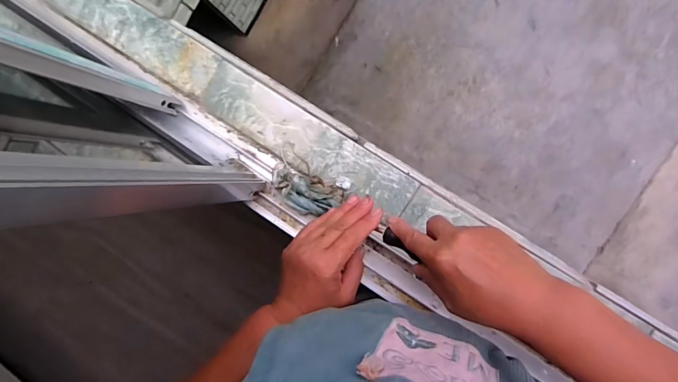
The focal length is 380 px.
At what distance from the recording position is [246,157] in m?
0.489

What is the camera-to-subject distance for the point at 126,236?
1.420 metres

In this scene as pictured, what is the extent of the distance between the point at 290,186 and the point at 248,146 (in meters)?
0.083

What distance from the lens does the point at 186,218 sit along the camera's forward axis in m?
1.335

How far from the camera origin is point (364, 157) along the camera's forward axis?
463mm

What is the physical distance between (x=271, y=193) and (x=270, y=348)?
0.220m

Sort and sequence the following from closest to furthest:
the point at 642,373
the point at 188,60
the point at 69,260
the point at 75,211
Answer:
1. the point at 642,373
2. the point at 75,211
3. the point at 188,60
4. the point at 69,260

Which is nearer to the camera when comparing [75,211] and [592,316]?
[592,316]

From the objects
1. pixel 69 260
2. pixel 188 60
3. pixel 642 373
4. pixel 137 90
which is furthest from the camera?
pixel 69 260

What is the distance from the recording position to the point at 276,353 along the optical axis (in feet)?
0.938

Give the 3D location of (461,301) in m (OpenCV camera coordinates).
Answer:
(0.102, 0.092, 0.316)

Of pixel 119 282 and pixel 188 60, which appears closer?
pixel 188 60

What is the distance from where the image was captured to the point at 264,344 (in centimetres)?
30.0

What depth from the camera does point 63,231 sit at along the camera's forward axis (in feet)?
4.639

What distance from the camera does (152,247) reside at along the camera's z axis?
1411mm

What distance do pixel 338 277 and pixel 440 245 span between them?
112mm

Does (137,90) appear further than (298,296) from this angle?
Yes

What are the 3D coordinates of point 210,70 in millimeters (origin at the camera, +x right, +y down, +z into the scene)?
(-168, -159, 497)

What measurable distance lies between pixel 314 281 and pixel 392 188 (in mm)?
151

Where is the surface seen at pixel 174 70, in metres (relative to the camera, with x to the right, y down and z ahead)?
(-0.218, -0.160, 0.503)

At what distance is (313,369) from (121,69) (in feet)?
1.468

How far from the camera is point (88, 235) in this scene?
142.8cm

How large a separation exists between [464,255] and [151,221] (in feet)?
4.294
